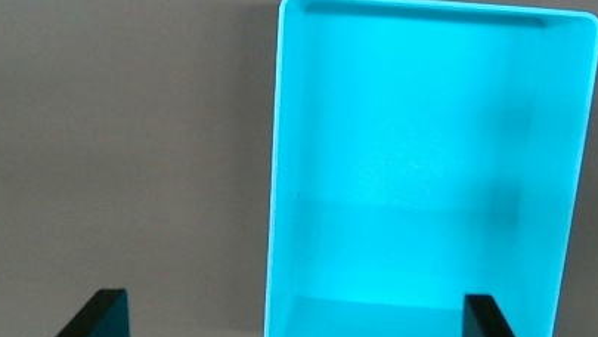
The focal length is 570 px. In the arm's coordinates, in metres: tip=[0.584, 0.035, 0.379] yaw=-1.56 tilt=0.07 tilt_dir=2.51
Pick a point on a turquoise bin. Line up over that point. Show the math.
Turquoise bin: pixel (290, 184)
Going straight down, the gripper lands at: (340, 90)
Error right in the image ≈ -0.046 m
Error up in the image ≈ -0.080 m
Image right, in the arm's axes = (cos(yaw), sin(yaw)) = (cos(-1.56), sin(-1.56)) = (0.011, -1.000)
Image up, in the arm's axes = (-sin(yaw), cos(yaw)) = (1.000, 0.011)
Move = error right × image right + error up × image up = -0.046 × (0.011, -1.000) + (-0.080) × (1.000, 0.011) = (-0.081, 0.045) m
New position = tip + move = (0.584, 0.035) + (-0.081, 0.045) = (0.503, 0.080) m
Distance to move = √((-0.081)² + 0.045²) = 0.093 m
Lined up to begin with (within 0.02 m)? 0.093 ≥ 0.02, so no
